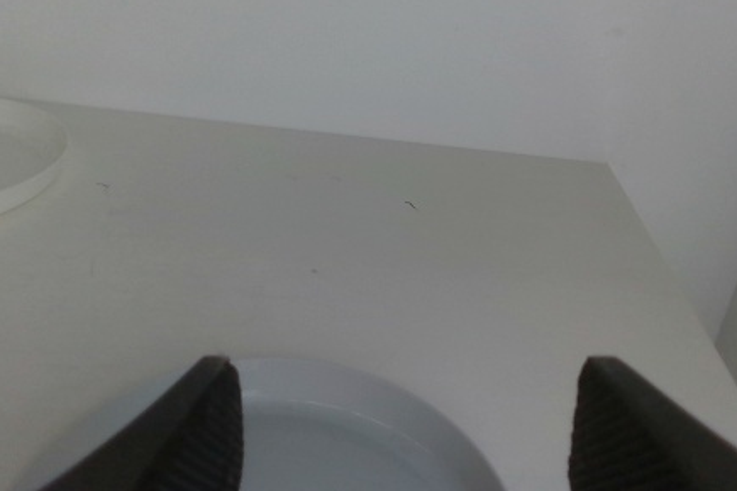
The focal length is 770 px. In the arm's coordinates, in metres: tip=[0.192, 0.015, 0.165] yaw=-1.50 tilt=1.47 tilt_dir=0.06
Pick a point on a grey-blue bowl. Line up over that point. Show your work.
Grey-blue bowl: at (324, 457)
Spot straight below the gripper: below the picture
Error right in the picture ≈ -0.010 m
Error up in the picture ≈ 0.150 m
Picture right, in the arm's axes = (cos(yaw), sin(yaw)) = (cos(-1.50), sin(-1.50)) = (0.071, -0.997)
Picture up, in the arm's axes = (-sin(yaw), cos(yaw)) = (0.997, 0.071)
Move = error right × picture right + error up × picture up = -0.010 × (0.071, -0.997) + 0.150 × (0.997, 0.071) = (0.149, 0.021) m
Goal = tip + move = (0.192, 0.015) + (0.149, 0.021) = (0.341, 0.036) m
Length of the move = √(0.149² + 0.021²) = 0.150 m
Lined up to begin with (within 0.02 m)? 0.150 ≥ 0.02, so no
